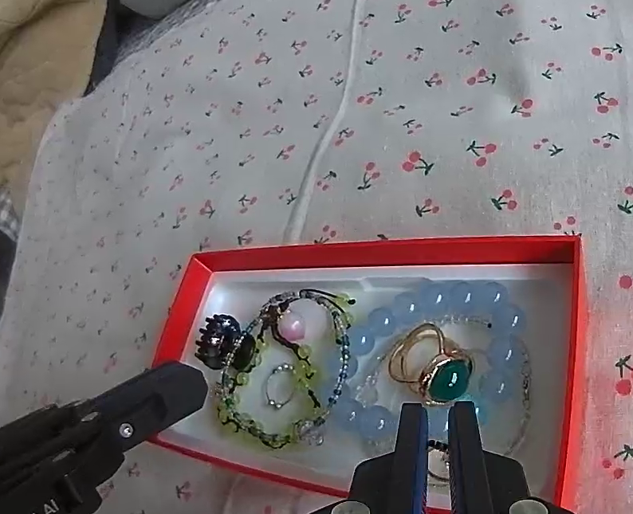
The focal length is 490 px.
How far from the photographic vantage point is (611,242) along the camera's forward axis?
182 millimetres

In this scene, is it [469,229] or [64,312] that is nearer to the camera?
[469,229]

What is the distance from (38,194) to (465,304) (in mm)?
692

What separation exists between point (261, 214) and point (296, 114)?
94mm

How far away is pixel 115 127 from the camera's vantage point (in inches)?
20.53

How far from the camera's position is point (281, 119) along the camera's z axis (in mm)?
363

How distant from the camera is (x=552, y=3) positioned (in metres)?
0.26

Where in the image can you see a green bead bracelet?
(246,425)

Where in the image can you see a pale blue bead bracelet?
(437, 302)

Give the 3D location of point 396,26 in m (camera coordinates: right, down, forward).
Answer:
(0.050, -0.168, 0.327)

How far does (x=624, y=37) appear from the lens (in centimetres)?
22.9

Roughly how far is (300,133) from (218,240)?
0.302ft

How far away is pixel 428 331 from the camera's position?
0.542 feet

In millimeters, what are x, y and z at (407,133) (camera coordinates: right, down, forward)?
(49, -70, 267)

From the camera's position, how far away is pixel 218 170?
0.36 metres

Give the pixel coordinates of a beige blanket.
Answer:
(7, 49)

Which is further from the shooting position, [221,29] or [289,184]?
[221,29]

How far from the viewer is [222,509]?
0.22 metres

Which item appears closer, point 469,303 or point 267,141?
point 469,303

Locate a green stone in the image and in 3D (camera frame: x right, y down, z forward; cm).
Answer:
(441, 373), at (3.9, 3.7, 15.1)

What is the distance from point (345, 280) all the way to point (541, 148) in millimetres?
115
